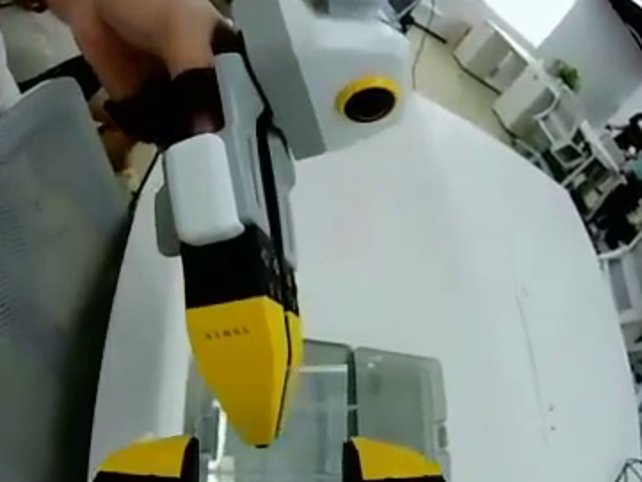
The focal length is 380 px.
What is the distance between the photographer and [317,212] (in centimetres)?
44.0

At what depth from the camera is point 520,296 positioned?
1.882 feet

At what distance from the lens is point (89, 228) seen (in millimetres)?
267

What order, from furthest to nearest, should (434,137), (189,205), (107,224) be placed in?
1. (434,137)
2. (107,224)
3. (189,205)

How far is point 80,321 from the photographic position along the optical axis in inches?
10.00

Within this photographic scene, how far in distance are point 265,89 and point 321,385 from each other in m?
0.259

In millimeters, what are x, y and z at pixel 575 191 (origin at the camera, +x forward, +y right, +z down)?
(3271, 2679, -571)

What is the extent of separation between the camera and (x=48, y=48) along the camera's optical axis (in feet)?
2.193

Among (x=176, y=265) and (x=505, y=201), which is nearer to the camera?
(x=176, y=265)

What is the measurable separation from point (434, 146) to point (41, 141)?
0.656 metres

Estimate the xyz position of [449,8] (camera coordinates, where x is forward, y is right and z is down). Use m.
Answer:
(4.037, 1.752, -3.040)

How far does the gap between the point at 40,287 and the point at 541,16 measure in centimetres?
586.0

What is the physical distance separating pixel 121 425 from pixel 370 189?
1.366ft

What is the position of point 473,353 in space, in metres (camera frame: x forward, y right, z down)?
(0.444, 0.201, 0.139)

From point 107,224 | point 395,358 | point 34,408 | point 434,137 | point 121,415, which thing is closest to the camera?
point 34,408

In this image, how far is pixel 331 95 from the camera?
144 millimetres

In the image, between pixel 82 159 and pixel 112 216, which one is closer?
pixel 82 159

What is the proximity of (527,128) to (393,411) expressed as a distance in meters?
3.959

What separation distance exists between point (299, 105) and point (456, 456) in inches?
15.25

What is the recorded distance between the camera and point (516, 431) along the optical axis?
411mm

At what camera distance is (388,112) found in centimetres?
16.0

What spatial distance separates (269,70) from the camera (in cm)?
12.8
